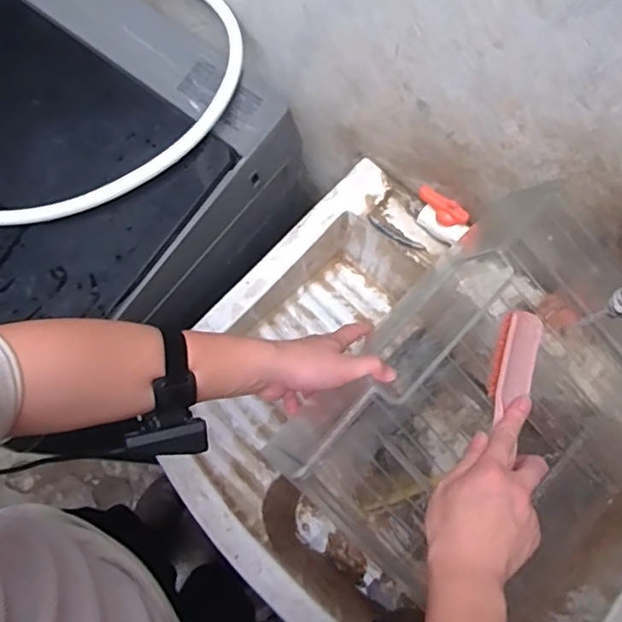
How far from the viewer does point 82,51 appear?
2.378 feet

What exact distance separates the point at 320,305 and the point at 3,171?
1.474ft

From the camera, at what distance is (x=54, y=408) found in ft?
1.414

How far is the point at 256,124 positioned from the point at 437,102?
0.220 meters

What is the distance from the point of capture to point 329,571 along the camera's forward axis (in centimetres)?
82.8

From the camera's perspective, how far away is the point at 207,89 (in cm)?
73.4

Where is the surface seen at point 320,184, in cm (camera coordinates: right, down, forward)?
(1.6, -20.2, 93.7)

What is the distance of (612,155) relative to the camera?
529 mm

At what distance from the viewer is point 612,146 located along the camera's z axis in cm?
52.2

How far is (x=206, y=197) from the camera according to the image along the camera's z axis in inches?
27.43

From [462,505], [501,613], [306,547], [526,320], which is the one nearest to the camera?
[501,613]

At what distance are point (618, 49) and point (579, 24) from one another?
35mm

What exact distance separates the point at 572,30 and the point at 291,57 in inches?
16.37

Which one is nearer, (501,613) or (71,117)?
(501,613)

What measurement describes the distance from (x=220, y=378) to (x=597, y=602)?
536mm

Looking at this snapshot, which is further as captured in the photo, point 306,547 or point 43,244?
point 306,547

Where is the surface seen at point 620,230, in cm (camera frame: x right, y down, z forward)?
(32.0, -8.3, 60.2)

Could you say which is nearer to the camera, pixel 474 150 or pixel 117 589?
pixel 117 589

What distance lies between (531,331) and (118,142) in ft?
1.700

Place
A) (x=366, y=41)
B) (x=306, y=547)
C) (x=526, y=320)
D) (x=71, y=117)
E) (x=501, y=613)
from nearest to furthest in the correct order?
(x=501, y=613) < (x=526, y=320) < (x=366, y=41) < (x=71, y=117) < (x=306, y=547)

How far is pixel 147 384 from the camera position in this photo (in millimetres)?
460

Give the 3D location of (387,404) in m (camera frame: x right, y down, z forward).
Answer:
(0.070, 0.086, 0.534)

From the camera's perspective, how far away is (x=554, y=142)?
0.565m
